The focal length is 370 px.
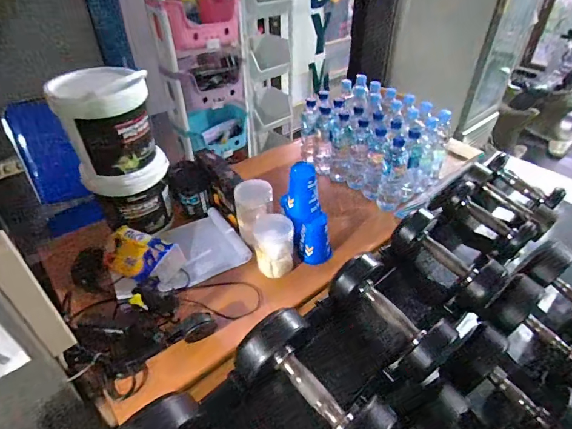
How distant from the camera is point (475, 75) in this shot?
1.999 meters

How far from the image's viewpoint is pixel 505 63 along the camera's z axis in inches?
92.22

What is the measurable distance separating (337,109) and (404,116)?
0.205m

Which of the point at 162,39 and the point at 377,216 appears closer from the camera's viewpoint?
the point at 377,216

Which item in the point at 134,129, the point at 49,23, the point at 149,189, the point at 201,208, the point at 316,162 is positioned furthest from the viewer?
the point at 49,23

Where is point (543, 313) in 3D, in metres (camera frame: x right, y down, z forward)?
(0.774, 0.297, 1.070)

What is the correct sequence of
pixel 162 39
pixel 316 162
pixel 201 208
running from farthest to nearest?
pixel 162 39 → pixel 316 162 → pixel 201 208

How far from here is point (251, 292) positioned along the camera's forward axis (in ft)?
2.769

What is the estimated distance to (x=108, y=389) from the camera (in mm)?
691

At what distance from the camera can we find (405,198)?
107.0 centimetres

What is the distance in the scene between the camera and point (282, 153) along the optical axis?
1.950 m

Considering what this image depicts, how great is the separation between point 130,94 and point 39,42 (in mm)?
923

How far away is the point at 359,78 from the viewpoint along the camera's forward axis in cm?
121.8

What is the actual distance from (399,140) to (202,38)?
3.484 feet

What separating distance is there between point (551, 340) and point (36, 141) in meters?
1.855

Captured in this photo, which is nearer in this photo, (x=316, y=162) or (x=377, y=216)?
(x=377, y=216)

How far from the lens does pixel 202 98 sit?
67.99 inches

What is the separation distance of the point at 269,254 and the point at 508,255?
56.8 cm

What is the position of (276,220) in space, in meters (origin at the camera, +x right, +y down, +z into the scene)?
(-0.023, 0.015, 0.886)

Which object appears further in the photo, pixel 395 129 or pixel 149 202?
pixel 395 129

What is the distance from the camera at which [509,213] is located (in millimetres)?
945

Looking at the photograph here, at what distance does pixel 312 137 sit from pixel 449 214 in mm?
463

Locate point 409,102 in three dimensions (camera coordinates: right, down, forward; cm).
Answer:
(37.4, -33.7, 109.6)
